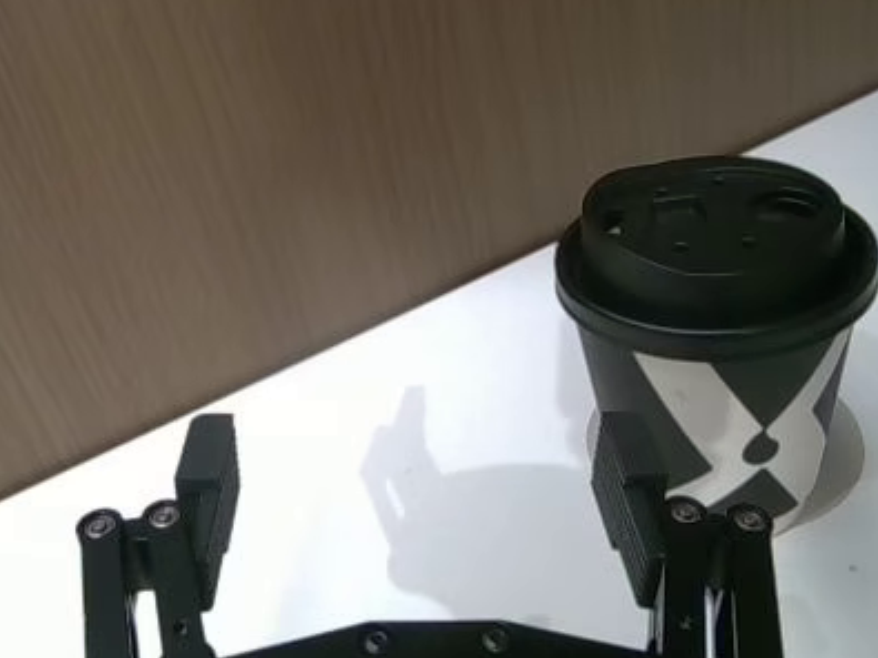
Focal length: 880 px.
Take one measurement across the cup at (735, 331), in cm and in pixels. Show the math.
Physical span ≈ 8.4 cm
Endpoints: (556, 274), (844, 367)
Span in pixels = √((844 − 556)² + (367 − 274)²) = 303 px
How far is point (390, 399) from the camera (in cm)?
37.0
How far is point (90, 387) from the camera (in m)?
0.378
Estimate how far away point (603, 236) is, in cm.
23.1
